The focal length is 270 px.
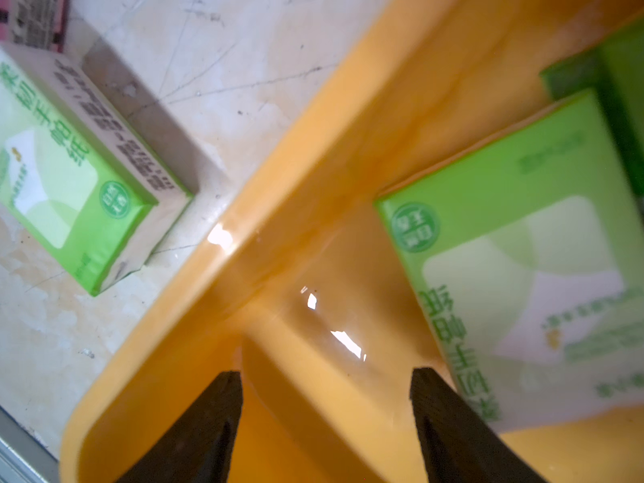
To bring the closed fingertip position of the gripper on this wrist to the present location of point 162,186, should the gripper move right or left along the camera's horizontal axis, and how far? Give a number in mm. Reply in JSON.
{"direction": "left", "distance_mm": 64}

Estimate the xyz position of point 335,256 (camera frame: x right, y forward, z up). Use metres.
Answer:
(0.006, 0.110, -0.006)

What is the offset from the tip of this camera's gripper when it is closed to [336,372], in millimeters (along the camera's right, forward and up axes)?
(6, 28, -6)

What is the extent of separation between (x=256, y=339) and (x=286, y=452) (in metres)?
0.056

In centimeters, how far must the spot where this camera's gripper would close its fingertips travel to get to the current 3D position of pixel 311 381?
3.4

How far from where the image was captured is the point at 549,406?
0.077 metres

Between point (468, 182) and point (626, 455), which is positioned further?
point (626, 455)

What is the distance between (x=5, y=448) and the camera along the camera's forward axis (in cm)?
20.4

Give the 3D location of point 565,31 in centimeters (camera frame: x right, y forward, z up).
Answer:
(7.1, 7.8, 5.7)

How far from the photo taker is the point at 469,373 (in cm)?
8.1

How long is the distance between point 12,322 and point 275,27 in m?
0.227

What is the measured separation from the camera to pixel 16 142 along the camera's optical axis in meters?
0.098

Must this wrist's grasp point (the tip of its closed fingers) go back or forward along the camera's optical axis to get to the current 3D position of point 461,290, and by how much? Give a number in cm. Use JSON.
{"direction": "back", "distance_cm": 1.9}

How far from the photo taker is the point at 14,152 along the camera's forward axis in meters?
0.100

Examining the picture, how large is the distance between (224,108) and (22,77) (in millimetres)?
66

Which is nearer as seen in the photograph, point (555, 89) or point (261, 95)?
point (555, 89)

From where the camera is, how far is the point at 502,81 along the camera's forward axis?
8.4 centimetres

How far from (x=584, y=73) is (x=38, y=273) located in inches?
9.93

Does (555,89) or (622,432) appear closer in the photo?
(555,89)

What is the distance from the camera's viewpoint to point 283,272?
11.3cm

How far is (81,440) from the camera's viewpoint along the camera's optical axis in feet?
0.226

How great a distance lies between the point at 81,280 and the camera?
10.9cm

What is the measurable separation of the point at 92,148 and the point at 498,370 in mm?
148

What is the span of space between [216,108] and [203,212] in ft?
0.138

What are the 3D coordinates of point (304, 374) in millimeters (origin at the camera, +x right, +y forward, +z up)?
(-8, 128, -58)
